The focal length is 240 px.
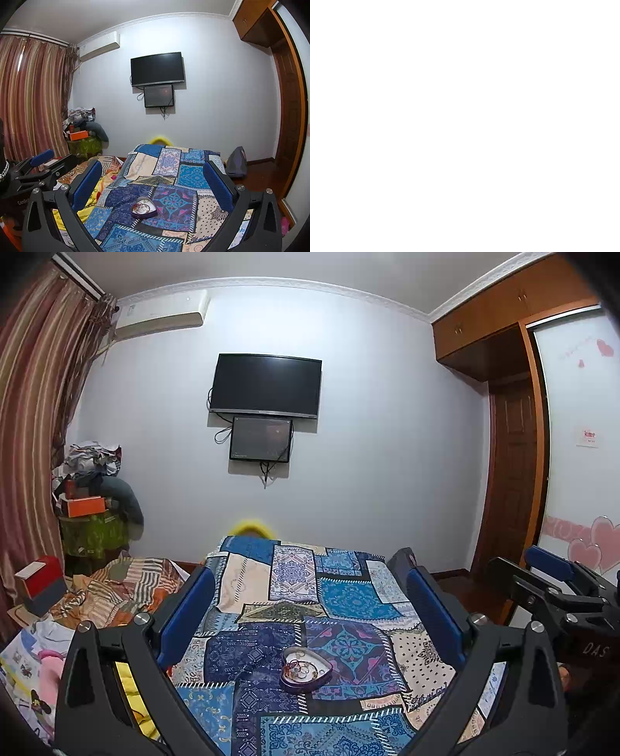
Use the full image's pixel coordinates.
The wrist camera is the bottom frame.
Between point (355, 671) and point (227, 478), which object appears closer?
point (355, 671)

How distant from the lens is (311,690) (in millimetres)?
333

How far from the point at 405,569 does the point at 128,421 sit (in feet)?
7.976

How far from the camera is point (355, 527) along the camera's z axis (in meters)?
1.781

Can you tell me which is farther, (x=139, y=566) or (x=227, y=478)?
(x=227, y=478)

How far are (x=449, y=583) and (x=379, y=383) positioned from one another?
1.918 metres

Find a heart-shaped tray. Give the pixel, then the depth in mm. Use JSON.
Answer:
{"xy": [324, 675], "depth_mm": 348}

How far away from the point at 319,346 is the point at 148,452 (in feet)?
4.900

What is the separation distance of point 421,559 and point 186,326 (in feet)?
9.270

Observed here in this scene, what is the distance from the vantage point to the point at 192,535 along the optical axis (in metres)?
1.583

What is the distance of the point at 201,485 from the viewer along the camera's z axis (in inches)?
60.76

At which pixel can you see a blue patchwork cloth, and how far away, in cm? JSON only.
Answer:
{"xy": [348, 593], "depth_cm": 82.4}

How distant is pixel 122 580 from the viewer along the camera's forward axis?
2.628 feet

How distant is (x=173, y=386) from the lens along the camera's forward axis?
1387 millimetres

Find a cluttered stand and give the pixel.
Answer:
(95,504)

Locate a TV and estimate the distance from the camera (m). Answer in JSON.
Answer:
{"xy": [265, 386], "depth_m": 1.444}

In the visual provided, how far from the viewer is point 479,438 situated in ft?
6.140

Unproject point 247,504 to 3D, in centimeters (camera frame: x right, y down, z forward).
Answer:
(-44.1, 1.7, 162.2)

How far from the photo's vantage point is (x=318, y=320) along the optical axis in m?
1.474

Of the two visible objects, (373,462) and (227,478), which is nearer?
(227,478)

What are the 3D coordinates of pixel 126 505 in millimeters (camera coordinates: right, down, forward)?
(-1294, 26, 1297)
